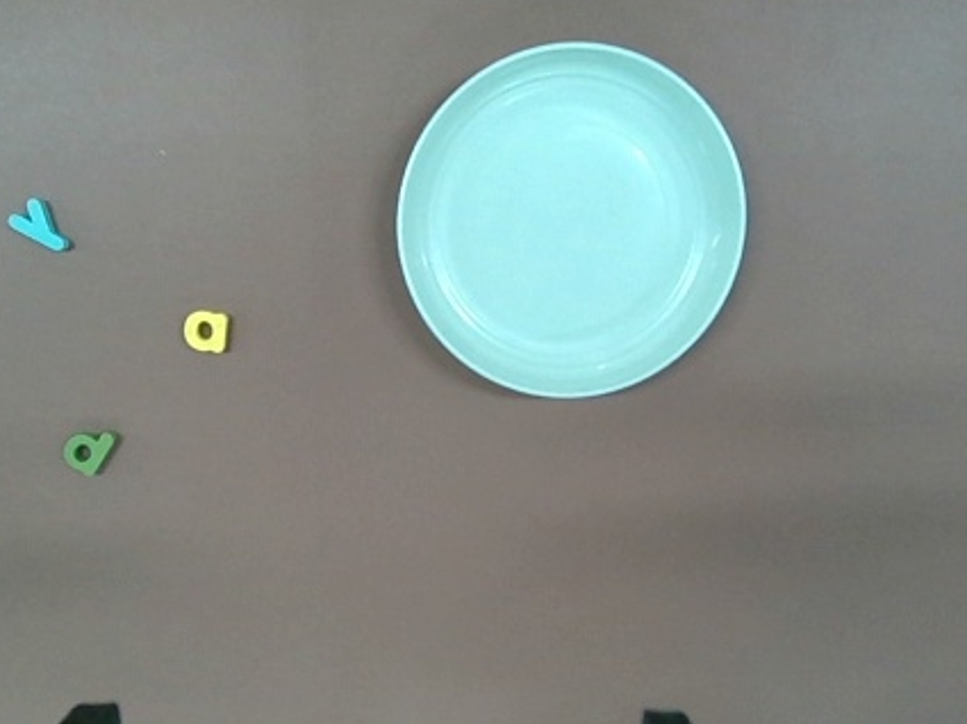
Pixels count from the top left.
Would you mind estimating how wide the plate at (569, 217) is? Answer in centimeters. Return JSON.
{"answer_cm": 20}

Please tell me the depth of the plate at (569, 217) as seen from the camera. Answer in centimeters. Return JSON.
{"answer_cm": 52}

